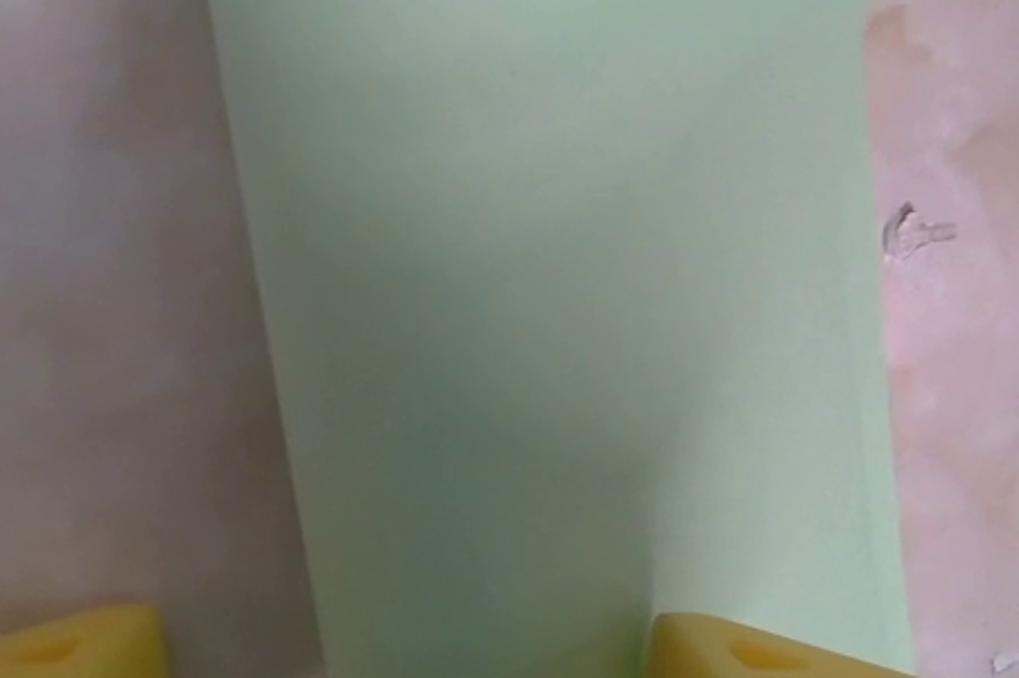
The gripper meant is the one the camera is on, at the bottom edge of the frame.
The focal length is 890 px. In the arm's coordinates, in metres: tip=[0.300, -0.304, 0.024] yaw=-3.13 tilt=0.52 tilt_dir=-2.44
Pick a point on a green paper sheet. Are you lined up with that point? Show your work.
Green paper sheet: pixel (538, 19)
Going straight down, the gripper lands at: (381, 620)
Gap right in the image ≈ 0.019 m
Gap up in the image ≈ 0.068 m
Image right, in the arm's axes = (cos(yaw), sin(yaw)) = (cos(-3.13), sin(-3.13)) = (-1.000, -0.012)
Image up, in the arm's axes = (-sin(yaw), cos(yaw)) = (0.012, -1.000)
Move = gap right * image right + gap up * image up = 0.019 * (-1.000, -0.012) + 0.068 * (0.012, -1.000) = (-0.018, -0.068) m
Target = tip + move = (0.300, -0.304) + (-0.018, -0.068) = (0.282, -0.372) m
Length of the move = sqrt((-0.018)^2 + (-0.068)^2) = 0.070 m
Lined up (within 0.02 m)? 0.070 >= 0.02, so no
